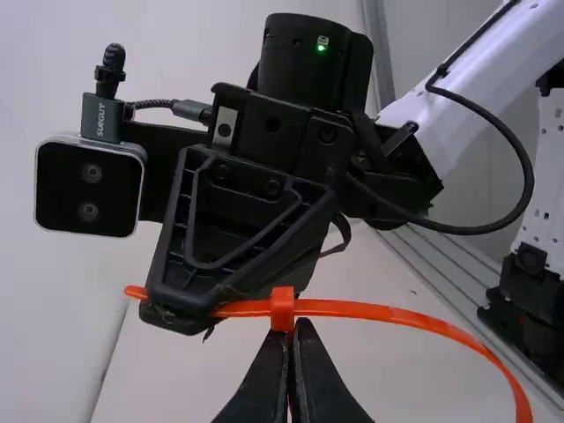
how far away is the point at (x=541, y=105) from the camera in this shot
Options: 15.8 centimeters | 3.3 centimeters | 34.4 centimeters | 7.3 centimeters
34.4 centimeters
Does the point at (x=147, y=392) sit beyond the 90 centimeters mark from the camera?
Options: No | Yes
No
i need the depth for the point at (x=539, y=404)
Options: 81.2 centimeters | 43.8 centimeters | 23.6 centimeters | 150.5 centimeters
43.8 centimeters
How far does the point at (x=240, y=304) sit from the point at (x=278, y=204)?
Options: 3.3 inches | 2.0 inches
2.0 inches
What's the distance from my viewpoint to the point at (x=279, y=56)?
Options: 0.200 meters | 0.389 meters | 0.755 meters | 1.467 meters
0.200 meters
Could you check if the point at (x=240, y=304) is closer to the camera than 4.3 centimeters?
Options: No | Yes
No
